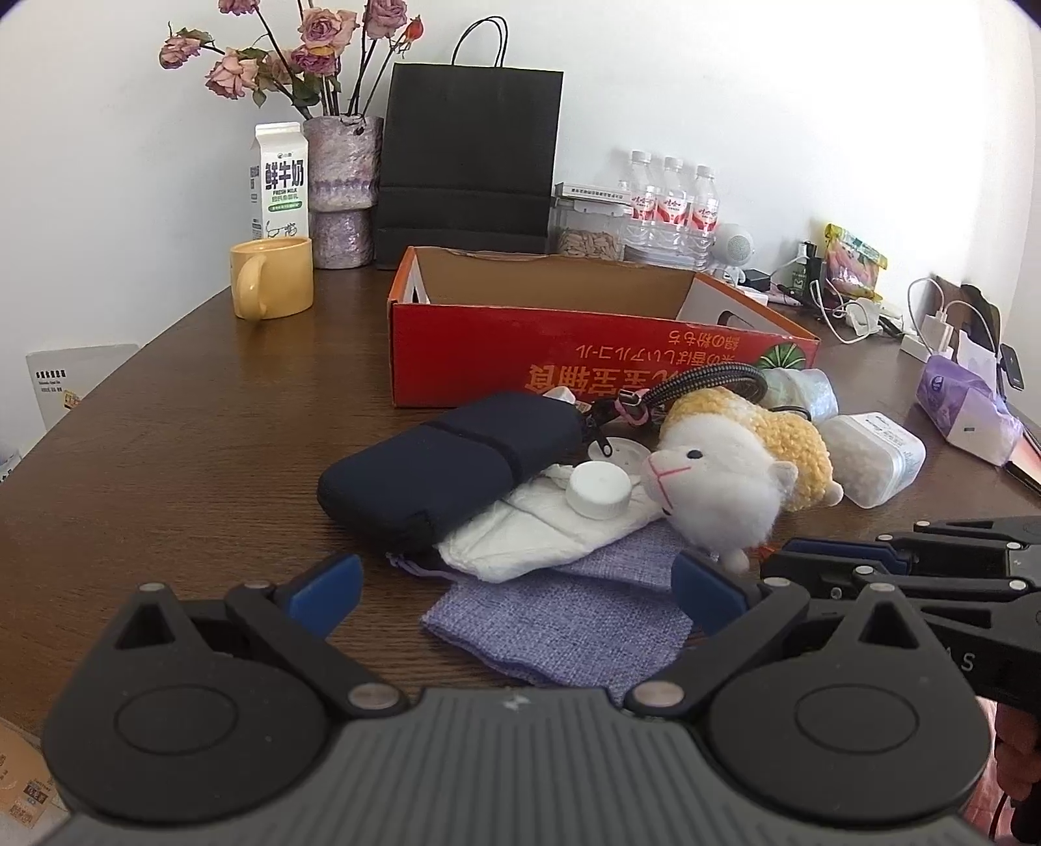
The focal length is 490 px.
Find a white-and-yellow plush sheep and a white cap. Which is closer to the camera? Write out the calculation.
White-and-yellow plush sheep: pixel (736, 475), depth: about 17.3 cm
White cap: pixel (599, 485), depth: about 20.7 cm
Compare the depths: 17.3 < 20.7
Answer: white-and-yellow plush sheep
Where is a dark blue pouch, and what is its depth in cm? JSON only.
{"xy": [443, 468], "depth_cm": 20.2}
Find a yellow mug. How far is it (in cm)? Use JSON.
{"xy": [270, 286], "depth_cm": 43.3}
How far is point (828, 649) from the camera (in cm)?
6.5
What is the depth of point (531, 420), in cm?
24.4
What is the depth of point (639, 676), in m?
0.146
